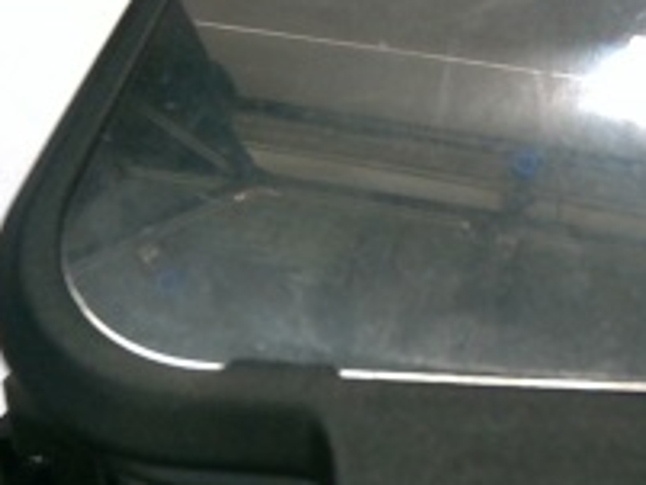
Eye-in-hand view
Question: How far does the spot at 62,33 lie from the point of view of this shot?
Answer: About 23.7 cm.

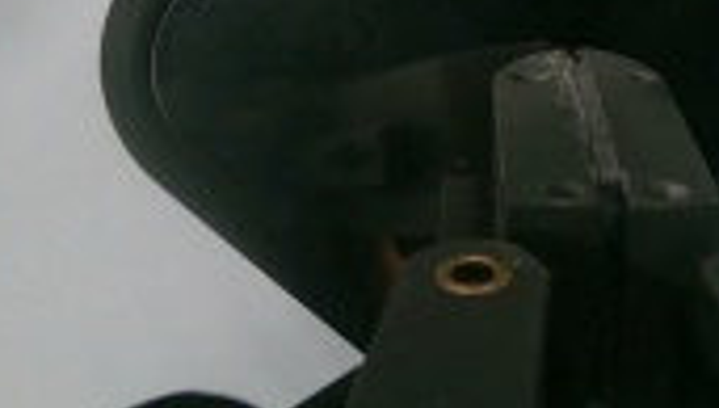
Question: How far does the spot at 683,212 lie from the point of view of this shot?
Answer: About 7.8 cm.

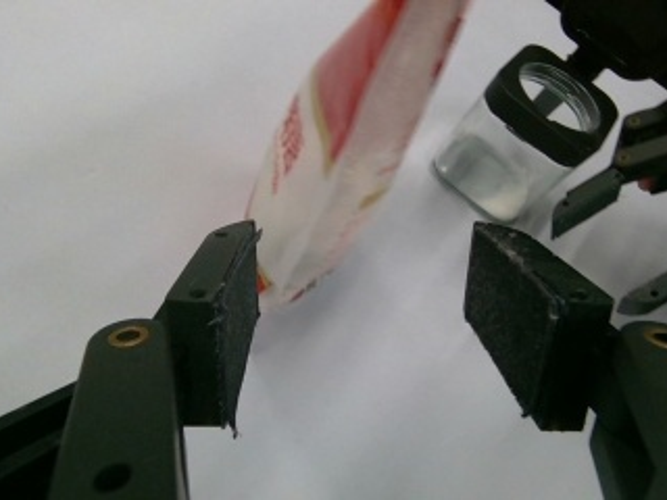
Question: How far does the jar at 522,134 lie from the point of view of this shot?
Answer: About 26.4 cm.

